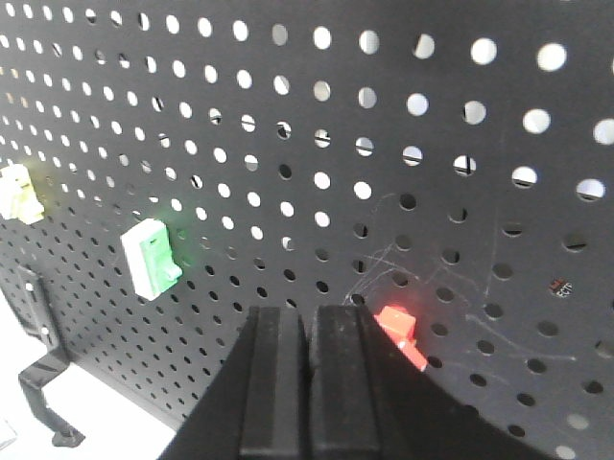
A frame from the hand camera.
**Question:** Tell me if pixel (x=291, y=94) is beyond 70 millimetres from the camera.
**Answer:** yep

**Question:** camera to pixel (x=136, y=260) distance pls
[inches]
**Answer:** About 8.9 inches.

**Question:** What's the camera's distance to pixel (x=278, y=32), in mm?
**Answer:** 156 millimetres.

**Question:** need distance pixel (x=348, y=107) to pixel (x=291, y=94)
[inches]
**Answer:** Looks like 0.9 inches.

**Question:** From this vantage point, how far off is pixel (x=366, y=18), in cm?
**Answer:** About 14.1 centimetres from the camera.

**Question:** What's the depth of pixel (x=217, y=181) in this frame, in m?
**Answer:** It's roughly 0.206 metres from the lens.

